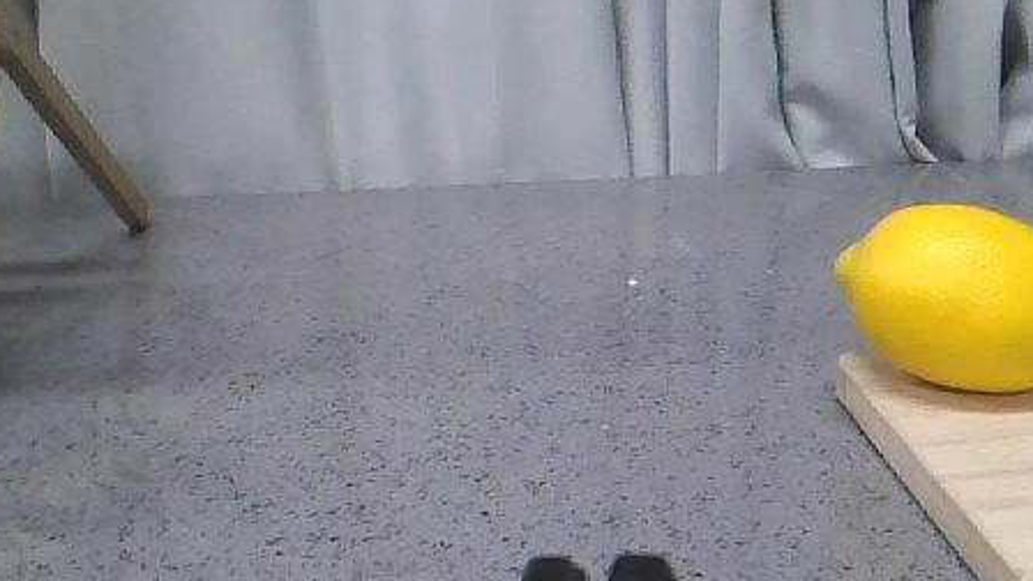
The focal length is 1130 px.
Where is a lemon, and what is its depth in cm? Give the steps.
Position in the image: (962, 291)
Edge pixels: (970, 206), (970, 388)
Span in the image = 388 - 206 = 182 px
Real span ≈ 6.3 cm
Distance = focal length × real span / span in the image = 1130 × 6.3 / 182 = 39.1 cm
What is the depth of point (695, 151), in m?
0.764
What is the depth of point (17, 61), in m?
0.514
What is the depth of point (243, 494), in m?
0.395
